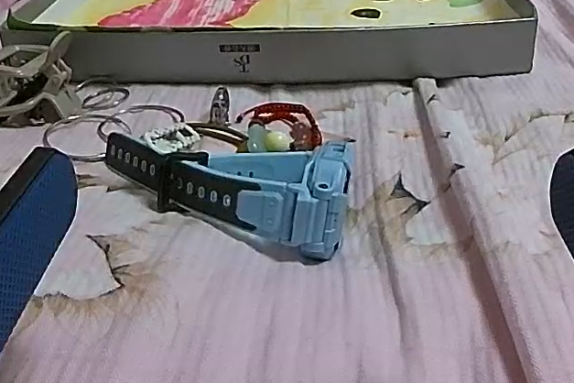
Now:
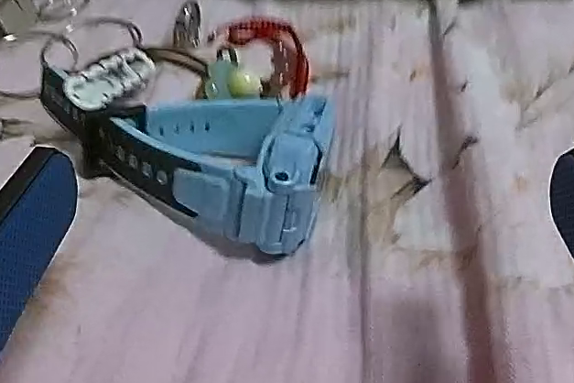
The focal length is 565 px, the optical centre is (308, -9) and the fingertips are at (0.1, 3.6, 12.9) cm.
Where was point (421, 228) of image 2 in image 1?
[427, 231]
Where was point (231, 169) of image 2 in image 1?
[284, 185]
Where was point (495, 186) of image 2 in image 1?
[480, 194]
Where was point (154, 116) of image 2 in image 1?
[211, 162]
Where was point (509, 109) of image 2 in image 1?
[484, 150]
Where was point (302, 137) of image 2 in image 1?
[335, 160]
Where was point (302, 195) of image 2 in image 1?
[339, 200]
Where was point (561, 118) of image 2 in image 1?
[527, 153]
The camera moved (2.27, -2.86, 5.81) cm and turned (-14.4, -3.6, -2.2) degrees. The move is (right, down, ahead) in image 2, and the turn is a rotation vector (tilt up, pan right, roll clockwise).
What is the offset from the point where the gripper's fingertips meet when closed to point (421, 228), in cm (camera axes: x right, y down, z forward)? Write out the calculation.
In image 1: (427, 231)
Lens distortion: large, but it has little effect on this depth
Without the rotation = (427, 231) rotated by (14.4, 3.6, 2.2) degrees = (449, 83)
Parallax in y = 83 - 228 = -145 px
Pixels from centre = 83 - (-9) = 92 px
Depth = (focal length * move down - pixels from centre * move ahead) / parallax = (565 * (-2.86) - 92 * 5.81) / (-145) = (-1615.9 - 534.52) / (-145) = -2150.42 / (-145) = 14.8 cm
Right of the camera ≈ 3.2 cm
Down from the camera ≈ 6.8 cm
From the fingertips = (right, down, depth) - fingertips = (3.2, 6.8, 14.8) - (0.1, 3.6, 12.9) = (3.1, 3.2, 1.9) cm
Between the fingers? no
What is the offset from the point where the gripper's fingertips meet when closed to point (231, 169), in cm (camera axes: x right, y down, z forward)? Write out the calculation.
In image 1: (284, 185)
Lens distortion: small
Without the rotation = (284, 185) rotated by (14.4, 3.6, 2.2) degrees = (316, 36)
Parallax in y = 36 - 169 = -133 px
Pixels from centre = 36 - (-9) = 45 px
Depth = (focal length * move down - pixels from centre * move ahead) / parallax = (565 * (-2.86) - 45 * 5.81) / (-133) = (-1615.9 - 261.45) / (-133) = -1877.35 / (-133) = 14.1 cm
Right of the camera ≈ -2.0 cm
Down from the camera ≈ 4.6 cm
From the fingertips = (right, down, depth) - fingertips = (-2.0, 4.6, 14.1) - (0.1, 3.6, 12.9) = (-2.1, 1.0, 1.2) cm
Between the fingers? maybe
